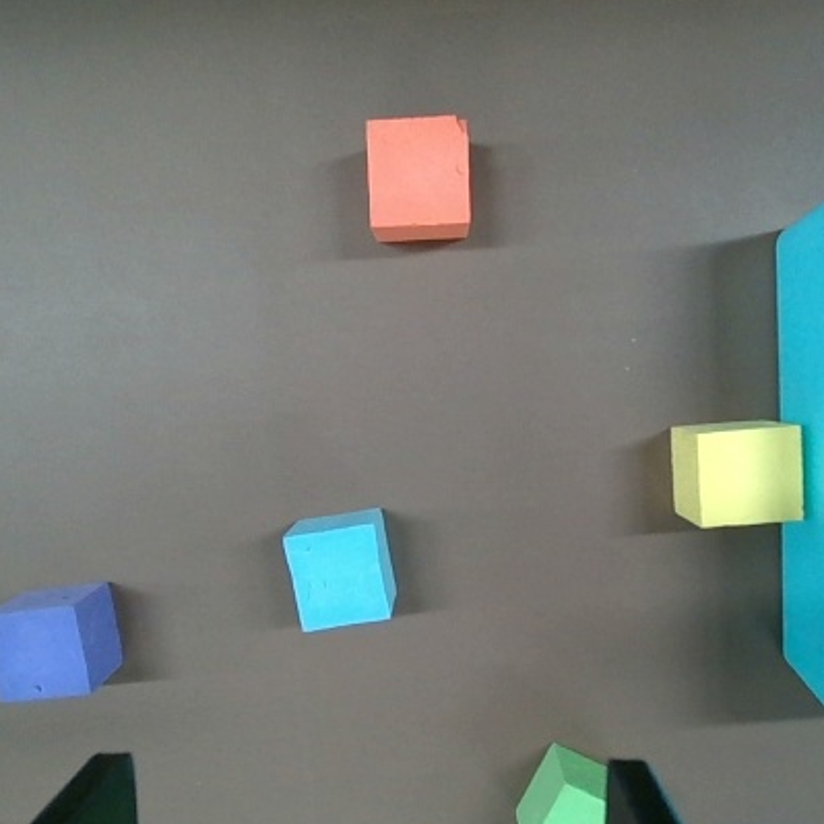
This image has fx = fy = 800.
Hey, is the purple block near <50, 639> at most 0.2 m away from the gripper's fingertips if you measure in a straight line?
No.
Using the yellow block near <736, 467> as the origin, is the green block near <560, 812> up or down along the image's vertical axis?
down
Which lateral direction should the end effector move to get clear of the yellow block near <736, 467>?
left
Quick one: left or right to back the gripper off from the green block near <560, 812>?
left
Does a forward move of 0.75 m take the gripper's fingertips past the green block near <560, 812>?
Yes.
